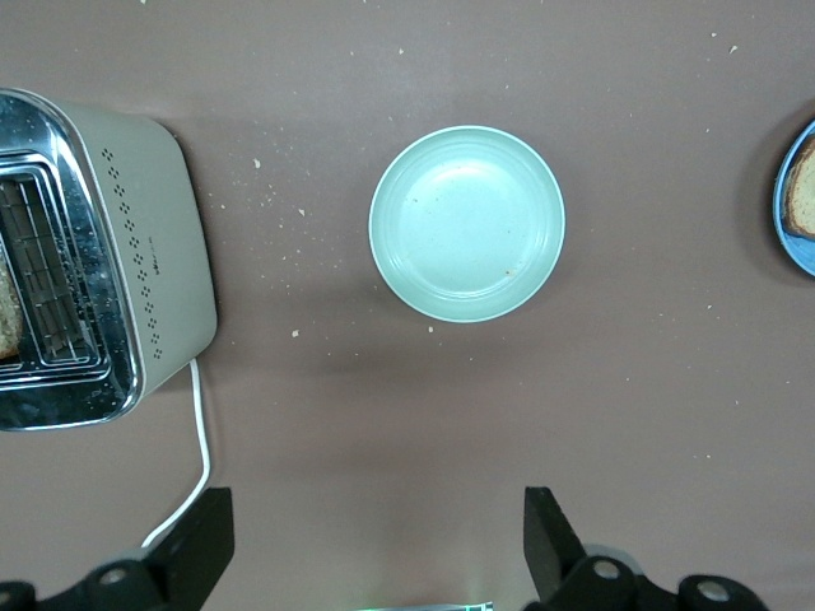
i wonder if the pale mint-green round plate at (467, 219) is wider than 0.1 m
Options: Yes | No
Yes

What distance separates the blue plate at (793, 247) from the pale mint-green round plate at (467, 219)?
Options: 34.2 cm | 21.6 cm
34.2 cm

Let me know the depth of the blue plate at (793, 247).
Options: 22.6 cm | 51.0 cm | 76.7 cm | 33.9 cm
51.0 cm

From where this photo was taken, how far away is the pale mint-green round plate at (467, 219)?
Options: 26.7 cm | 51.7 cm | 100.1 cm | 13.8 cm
51.7 cm

